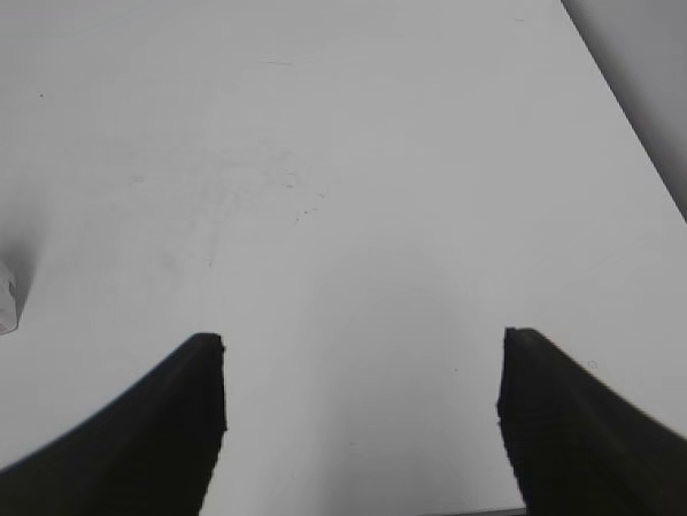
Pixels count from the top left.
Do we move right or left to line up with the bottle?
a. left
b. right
a. left

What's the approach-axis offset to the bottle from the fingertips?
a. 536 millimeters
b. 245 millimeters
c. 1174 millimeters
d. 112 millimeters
b. 245 millimeters

